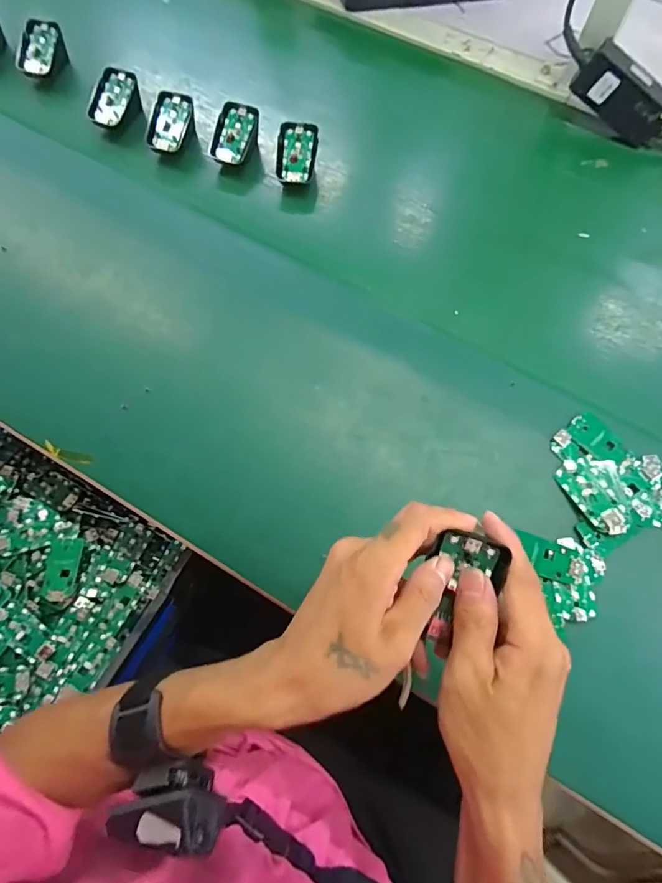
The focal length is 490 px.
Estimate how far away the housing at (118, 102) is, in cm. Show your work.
Endpoints: (114, 67), (114, 130)
Real span ~ 7.5 cm
Span in pixels = 130 - 67 = 63 px
Depth = focal length * real span / span in pixels = 490 * 7.5 / 63 = 58.3 cm
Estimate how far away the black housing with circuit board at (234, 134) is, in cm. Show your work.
Endpoints: (244, 104), (228, 165)
Real span ~ 7.3 cm
Span in pixels = sqrt((244 - 228)**2 + (165 - 104)**2) = 63 px
Depth = focal length * real span / span in pixels = 490 * 7.3 / 63 = 56.8 cm
